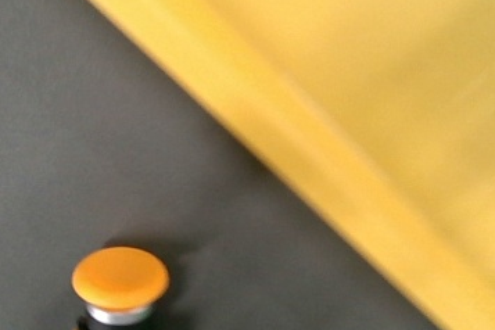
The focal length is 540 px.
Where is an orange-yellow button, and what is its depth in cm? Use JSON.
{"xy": [117, 278], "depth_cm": 22.2}
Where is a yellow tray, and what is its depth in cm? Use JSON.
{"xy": [394, 7], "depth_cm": 20.5}
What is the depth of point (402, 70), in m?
0.21
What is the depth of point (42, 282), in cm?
24.9
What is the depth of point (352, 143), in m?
0.22
